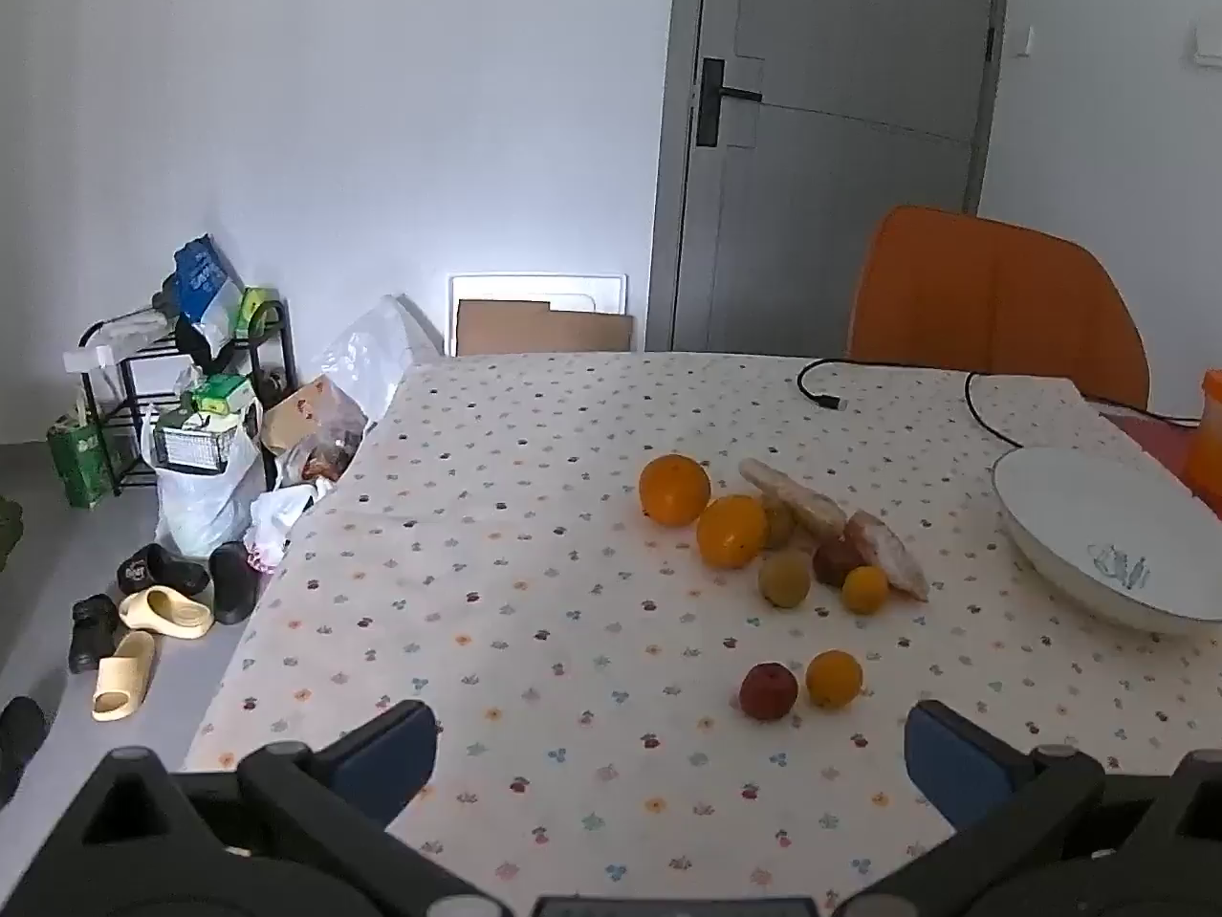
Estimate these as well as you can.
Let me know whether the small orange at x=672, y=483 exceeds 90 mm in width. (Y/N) N.
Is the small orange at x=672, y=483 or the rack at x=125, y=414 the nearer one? small orange
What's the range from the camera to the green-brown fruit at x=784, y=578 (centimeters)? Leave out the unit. 36.2
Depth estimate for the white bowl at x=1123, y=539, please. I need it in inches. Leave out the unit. 17.6
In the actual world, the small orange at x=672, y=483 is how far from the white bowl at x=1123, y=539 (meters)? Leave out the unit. 0.331
